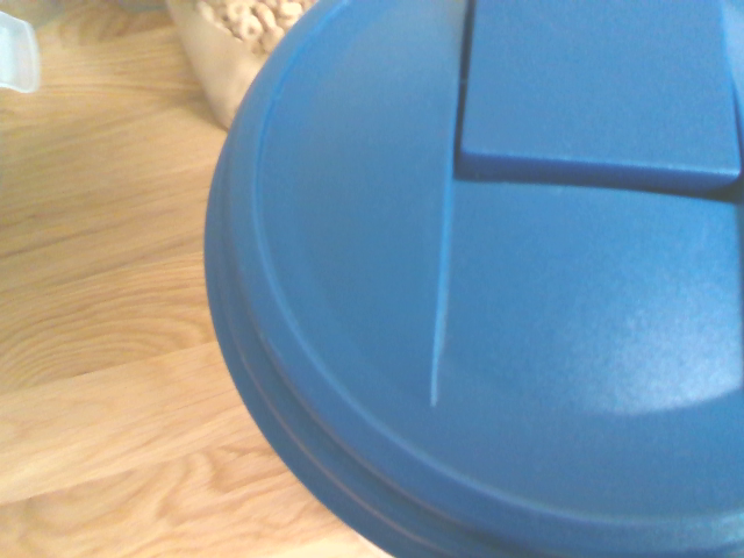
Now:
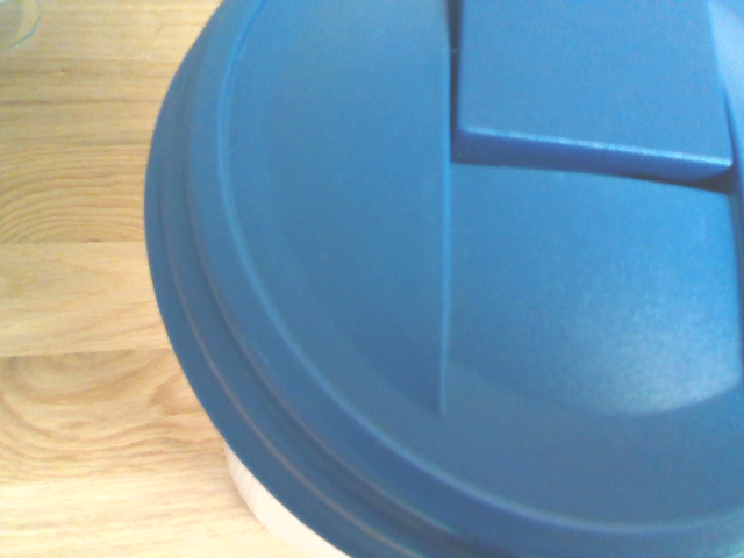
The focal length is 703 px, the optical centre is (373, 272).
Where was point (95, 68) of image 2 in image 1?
[59, 207]
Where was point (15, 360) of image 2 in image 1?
[32, 501]
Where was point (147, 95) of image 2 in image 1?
[109, 221]
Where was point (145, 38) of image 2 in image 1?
[100, 166]
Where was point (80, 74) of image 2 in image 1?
[47, 217]
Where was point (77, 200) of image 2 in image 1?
[62, 337]
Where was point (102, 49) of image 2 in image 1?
[62, 187]
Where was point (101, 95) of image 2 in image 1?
[68, 232]
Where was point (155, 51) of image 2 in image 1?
[110, 176]
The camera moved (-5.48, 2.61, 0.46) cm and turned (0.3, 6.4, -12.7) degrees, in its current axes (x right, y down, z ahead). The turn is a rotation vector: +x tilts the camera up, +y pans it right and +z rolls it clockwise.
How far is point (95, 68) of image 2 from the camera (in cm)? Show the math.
Same point in image 1: (59, 207)
Lens distortion: small
Corrected for the turn = (59, 207) rotated by (-0.3, -6.4, 12.7) degrees = (-16, 127)
Disparity in x = -16 - 95 = -111 px
Pixels from centre = -16 - 373 = -389 px
Depth = (focal length * move right - pixels from centre * move ahead) / disparity = (703 * (-5.48) - (-389) * 0.46) / (-111) = (-3852.44 - (-178.94)) / (-111) = -3673.5 / (-111) = 33.1 cm
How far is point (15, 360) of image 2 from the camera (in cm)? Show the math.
Same point in image 1: (32, 501)
Lens distortion: small
Corrected for the turn = (32, 501) rotated by (-0.3, -6.4, 12.7) degrees = (-118, 425)
Disparity in x = -118 - 15 = -133 px
Pixels from centre = -118 - 373 = -491 px
Depth = (focal length * move right - pixels from centre * move ahead) / disparity = (703 * (-5.48) - (-491) * 0.46) / (-133) = (-3852.44 - (-225.86)) / (-133) = -3626.58 / (-133) = 27.3 cm
